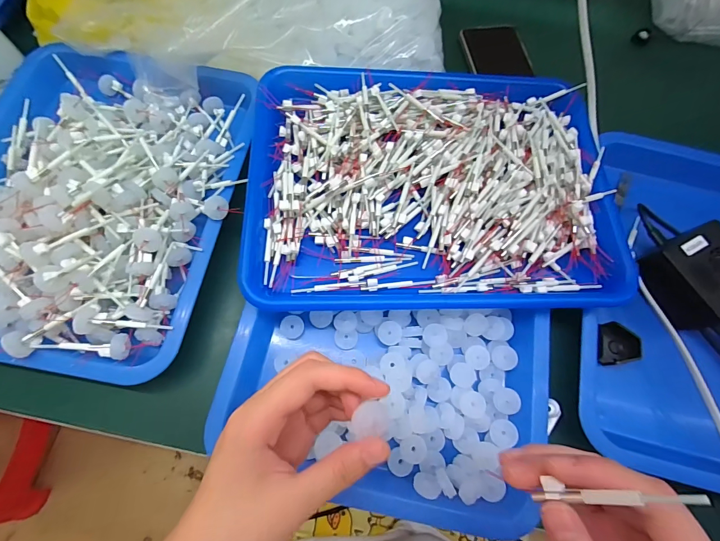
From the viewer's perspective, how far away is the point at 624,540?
0.167m

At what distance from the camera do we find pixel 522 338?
0.311 m

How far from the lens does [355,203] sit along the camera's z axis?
1.011ft

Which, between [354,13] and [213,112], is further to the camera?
[213,112]

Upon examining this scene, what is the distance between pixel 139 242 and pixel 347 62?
26.6 cm

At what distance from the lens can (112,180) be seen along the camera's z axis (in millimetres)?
291

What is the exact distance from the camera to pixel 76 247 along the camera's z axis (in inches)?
11.23

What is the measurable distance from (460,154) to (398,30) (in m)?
0.142

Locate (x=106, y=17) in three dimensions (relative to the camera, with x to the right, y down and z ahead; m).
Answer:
(-0.263, -0.262, 0.362)

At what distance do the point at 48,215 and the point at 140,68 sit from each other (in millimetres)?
191

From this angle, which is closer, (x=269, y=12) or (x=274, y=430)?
(x=274, y=430)

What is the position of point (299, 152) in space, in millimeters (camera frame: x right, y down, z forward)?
(-57, -109, 324)

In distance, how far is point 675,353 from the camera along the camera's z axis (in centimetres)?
30.7

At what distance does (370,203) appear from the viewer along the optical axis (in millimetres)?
313

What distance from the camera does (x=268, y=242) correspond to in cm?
30.7

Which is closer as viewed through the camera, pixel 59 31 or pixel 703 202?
pixel 59 31

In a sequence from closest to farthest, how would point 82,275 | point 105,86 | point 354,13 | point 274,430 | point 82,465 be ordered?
point 274,430 < point 82,275 < point 354,13 < point 105,86 < point 82,465

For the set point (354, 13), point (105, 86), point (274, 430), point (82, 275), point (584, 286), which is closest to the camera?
point (274, 430)

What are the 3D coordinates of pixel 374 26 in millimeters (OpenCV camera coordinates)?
(14, -239, 341)

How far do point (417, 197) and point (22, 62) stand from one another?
45.9 centimetres

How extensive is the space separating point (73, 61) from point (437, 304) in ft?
1.500

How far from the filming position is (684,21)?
0.438 meters

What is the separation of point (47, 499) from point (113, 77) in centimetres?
112.2
